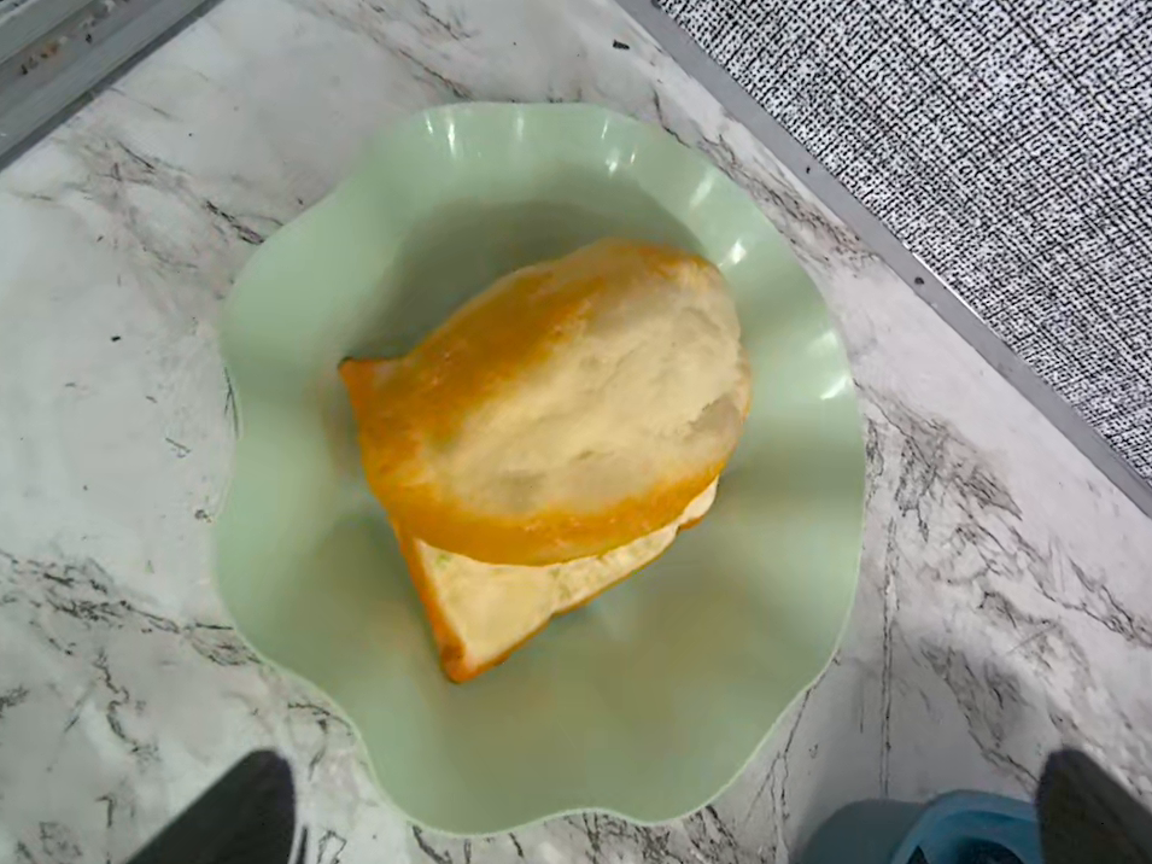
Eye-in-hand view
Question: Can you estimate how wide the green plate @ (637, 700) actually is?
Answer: 21.4cm

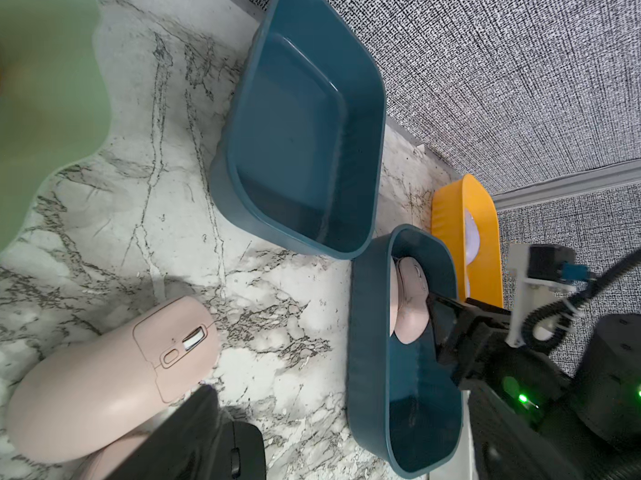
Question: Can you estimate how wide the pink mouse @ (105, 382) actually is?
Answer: 5.3cm

